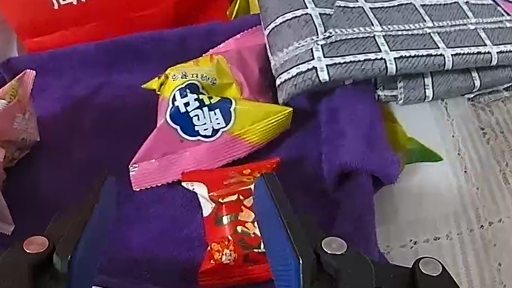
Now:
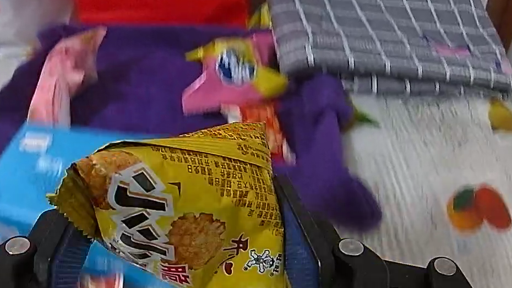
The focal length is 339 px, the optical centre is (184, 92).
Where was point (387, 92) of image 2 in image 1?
[449, 95]
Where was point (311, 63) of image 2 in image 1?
[324, 75]
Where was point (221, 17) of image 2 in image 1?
[190, 12]
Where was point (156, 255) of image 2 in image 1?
moved
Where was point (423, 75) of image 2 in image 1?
[497, 61]
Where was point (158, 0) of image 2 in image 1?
[102, 6]
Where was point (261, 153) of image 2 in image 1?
moved
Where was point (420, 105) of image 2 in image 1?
[494, 105]
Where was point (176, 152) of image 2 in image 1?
moved
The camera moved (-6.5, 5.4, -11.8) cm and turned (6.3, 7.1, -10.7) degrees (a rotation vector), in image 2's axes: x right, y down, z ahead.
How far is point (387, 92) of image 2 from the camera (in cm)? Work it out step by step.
Match in image 1: (449, 95)
Lens distortion: too large to triangulate
Depth ≈ 31.7 cm
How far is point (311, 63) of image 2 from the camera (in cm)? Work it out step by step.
Match in image 1: (324, 75)
Lens distortion: too large to triangulate
Depth ≈ 30.4 cm
